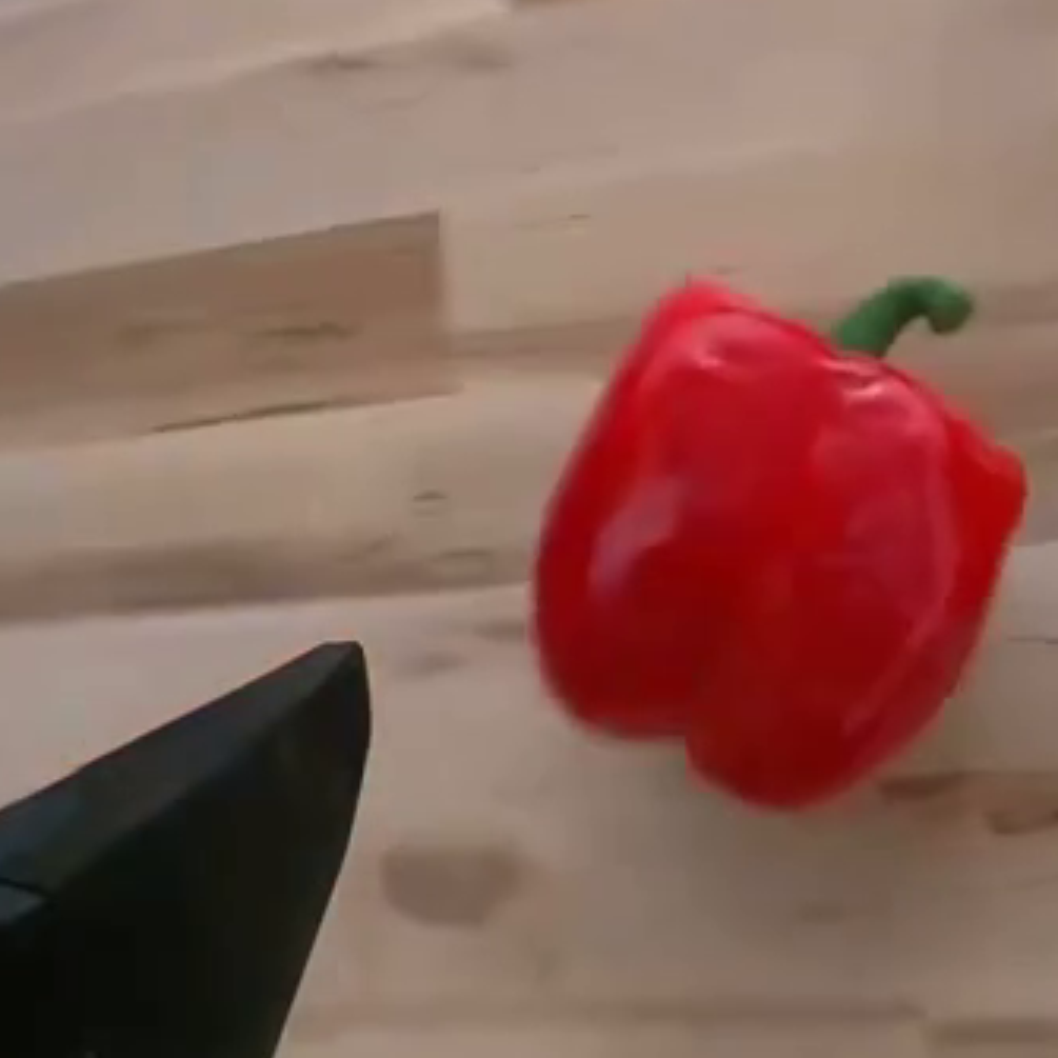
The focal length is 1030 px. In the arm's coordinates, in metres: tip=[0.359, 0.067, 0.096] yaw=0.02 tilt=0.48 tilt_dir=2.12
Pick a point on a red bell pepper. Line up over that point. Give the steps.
Red bell pepper: at (772, 541)
Spot straight below the gripper: (813, 645)
Error right in the image ≈ -0.007 m
Error up in the image ≈ 0.016 m
Image right, in the arm's axes = (cos(yaw), sin(yaw)) = (cos(0.02), sin(0.02)) = (1.000, 0.020)
Image up, in the arm's axes = (-sin(yaw), cos(yaw)) = (-0.020, 1.000)
Move = error right * image right + error up * image up = -0.007 * (1.000, 0.020) + 0.016 * (-0.020, 1.000) = (-0.007, 0.016) m
Target = tip + move = (0.359, 0.067) + (-0.007, 0.016) = (0.352, 0.083) m
Length of the move = sqrt((-0.007)^2 + 0.016^2) = 0.017 m
Lined up before moving (within 0.02 m)? 0.017 < 0.02, so yes
